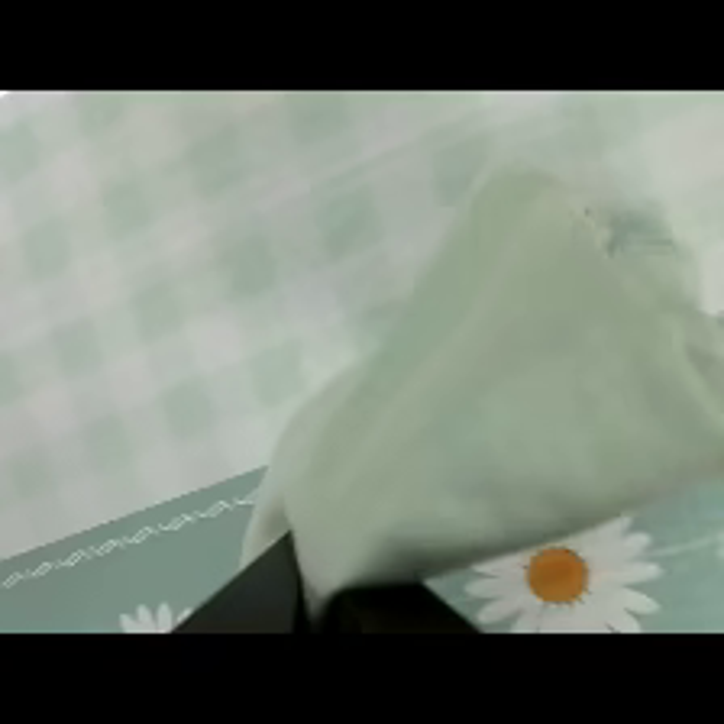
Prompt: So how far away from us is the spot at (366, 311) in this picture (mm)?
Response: roughly 522 millimetres

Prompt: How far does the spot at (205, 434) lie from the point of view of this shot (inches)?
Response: roughly 22.8 inches

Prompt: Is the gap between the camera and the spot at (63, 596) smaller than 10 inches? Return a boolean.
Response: false

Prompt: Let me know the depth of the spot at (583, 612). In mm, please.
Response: roughly 494 millimetres

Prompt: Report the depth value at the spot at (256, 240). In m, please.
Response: roughly 0.541 metres

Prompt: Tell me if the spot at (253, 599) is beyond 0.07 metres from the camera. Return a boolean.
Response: true

